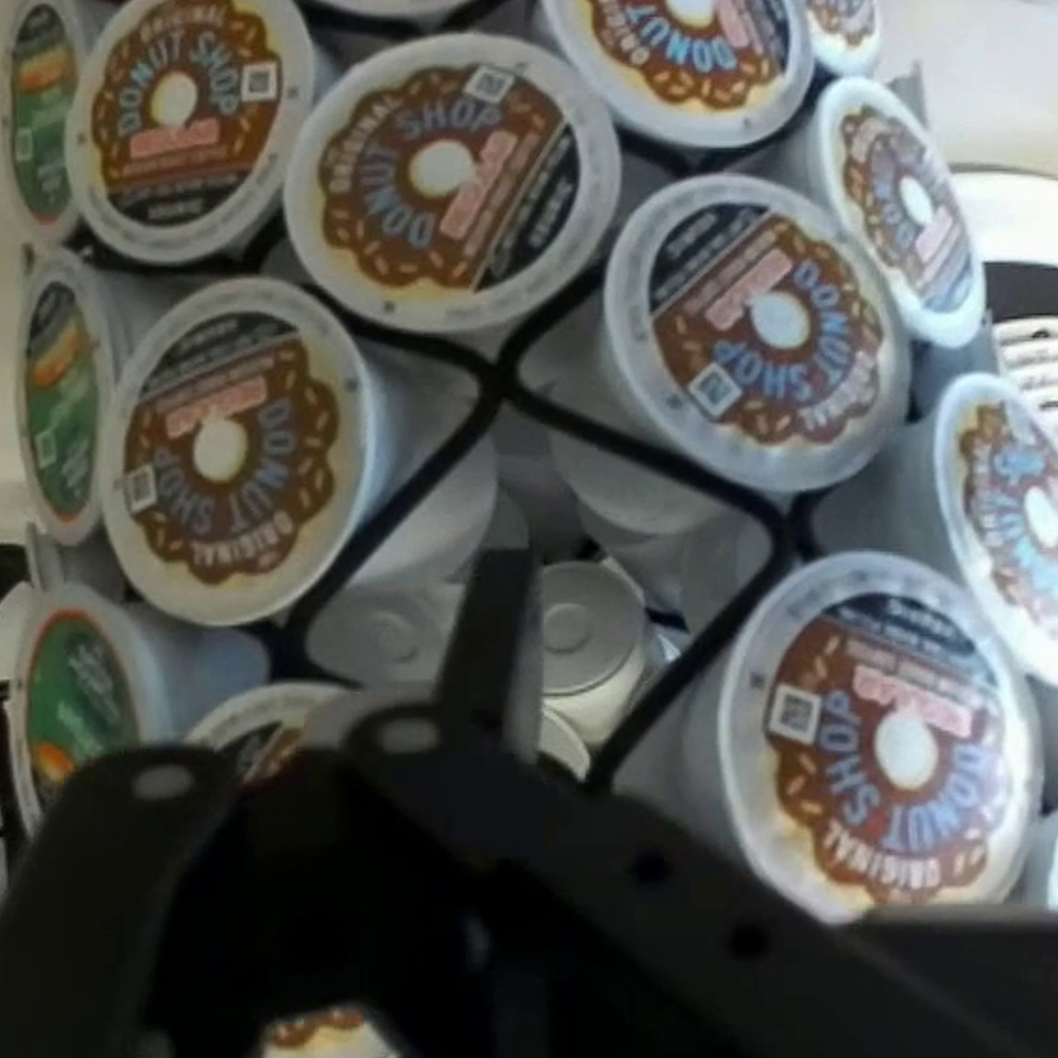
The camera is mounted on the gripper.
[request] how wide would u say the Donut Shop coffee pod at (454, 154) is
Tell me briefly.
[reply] The Donut Shop coffee pod at (454, 154) measures 4.7 centimeters across.
